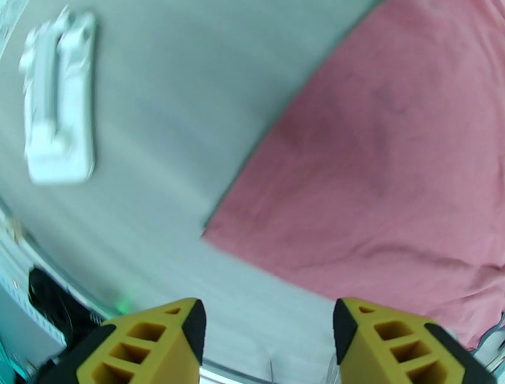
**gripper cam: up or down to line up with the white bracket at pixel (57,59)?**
In the picture, up.

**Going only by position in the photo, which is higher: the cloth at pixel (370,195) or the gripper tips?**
The cloth at pixel (370,195) is higher in the photo.

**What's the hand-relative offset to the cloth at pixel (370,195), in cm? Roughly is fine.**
The move is 7 centimetres right, 1 centimetre up and 8 centimetres forward.

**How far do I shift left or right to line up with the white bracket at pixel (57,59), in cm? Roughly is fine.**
Approximately 13 centimetres left.

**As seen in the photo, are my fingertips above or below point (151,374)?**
The fingertips appear above point (151,374) in the photo.

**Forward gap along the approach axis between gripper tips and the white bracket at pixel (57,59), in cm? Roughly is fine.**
Still 8 centimetres.

